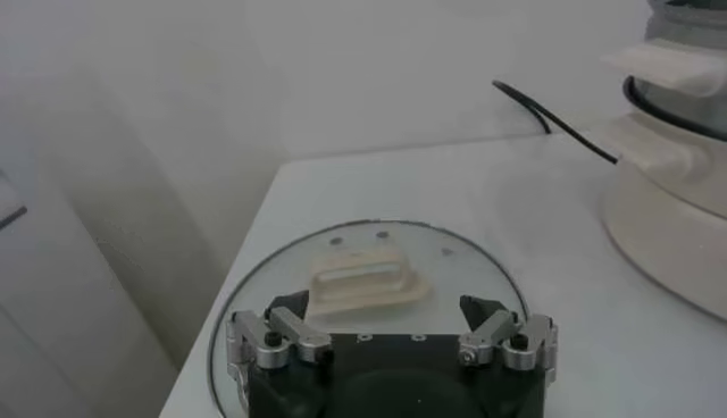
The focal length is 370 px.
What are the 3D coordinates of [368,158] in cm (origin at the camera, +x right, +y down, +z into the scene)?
(0.5, -8.6, 61.9)

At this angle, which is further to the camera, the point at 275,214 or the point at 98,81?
the point at 98,81

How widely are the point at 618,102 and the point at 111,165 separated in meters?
0.873

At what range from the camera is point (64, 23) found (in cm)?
54.0

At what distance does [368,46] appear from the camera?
1.808 ft

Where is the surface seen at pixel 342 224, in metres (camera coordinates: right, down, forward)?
(-0.028, 0.016, 0.457)

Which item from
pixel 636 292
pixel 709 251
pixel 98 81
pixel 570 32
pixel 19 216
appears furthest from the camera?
pixel 98 81

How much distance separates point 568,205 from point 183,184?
24.76 inches

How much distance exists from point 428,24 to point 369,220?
30.2 cm

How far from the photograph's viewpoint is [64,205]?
0.547m

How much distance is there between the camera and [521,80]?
575 millimetres

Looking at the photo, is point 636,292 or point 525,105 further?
point 525,105

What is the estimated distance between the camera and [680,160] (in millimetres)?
266

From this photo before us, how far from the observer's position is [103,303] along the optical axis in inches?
23.31

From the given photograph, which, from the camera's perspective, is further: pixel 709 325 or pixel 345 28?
pixel 345 28

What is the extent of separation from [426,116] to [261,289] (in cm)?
38.6

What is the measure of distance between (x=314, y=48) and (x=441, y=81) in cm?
20.0

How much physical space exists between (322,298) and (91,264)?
472 millimetres

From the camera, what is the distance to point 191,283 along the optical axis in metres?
0.825

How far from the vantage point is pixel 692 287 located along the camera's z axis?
29.8cm

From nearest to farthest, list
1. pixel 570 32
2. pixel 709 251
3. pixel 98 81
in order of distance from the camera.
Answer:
pixel 709 251 → pixel 570 32 → pixel 98 81

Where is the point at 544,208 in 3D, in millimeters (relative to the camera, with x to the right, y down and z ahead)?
(216, -3, 448)

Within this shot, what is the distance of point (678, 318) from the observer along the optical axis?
30.3 cm
